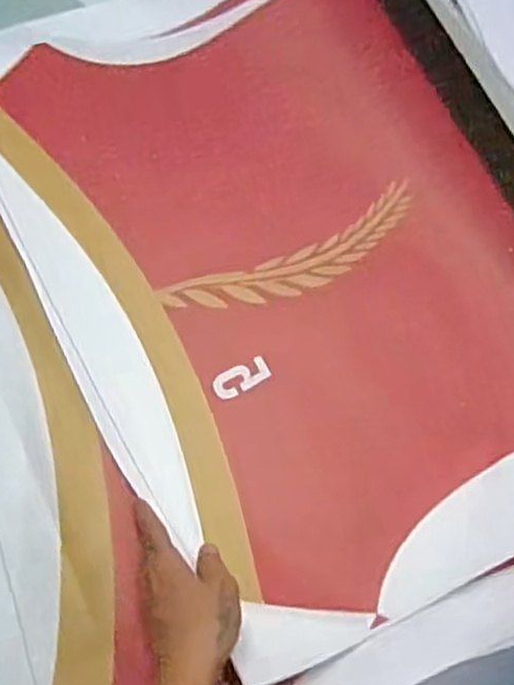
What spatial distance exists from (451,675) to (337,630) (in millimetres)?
91

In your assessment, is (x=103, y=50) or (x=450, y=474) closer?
(x=450, y=474)

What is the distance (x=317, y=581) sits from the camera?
0.60 m

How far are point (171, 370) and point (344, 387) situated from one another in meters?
0.15

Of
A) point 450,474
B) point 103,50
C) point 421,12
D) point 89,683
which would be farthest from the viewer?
point 103,50

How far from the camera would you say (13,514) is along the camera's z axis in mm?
617

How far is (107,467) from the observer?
628 millimetres

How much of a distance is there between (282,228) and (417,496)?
0.888 ft

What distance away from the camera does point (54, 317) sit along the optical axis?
67.3 cm

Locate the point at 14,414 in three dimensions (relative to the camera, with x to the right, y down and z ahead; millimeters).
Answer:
(-205, 62, 644)

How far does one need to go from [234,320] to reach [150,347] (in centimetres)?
7.7

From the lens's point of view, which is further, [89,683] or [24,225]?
[24,225]

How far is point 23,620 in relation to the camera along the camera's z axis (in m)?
0.58

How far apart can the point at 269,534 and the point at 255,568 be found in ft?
0.10

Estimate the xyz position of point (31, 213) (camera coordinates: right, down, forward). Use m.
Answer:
(-0.205, -0.116, 0.704)

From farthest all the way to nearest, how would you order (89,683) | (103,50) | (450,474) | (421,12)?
(103,50) > (421,12) > (450,474) > (89,683)

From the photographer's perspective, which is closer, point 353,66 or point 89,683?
point 89,683

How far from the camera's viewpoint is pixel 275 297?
68.8 centimetres

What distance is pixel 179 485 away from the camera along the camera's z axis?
62.4 cm

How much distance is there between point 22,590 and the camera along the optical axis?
595mm

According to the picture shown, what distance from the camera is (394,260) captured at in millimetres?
697

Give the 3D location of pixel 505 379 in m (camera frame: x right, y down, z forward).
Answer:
(0.213, 0.034, 0.665)

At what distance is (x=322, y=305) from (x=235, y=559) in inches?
9.17
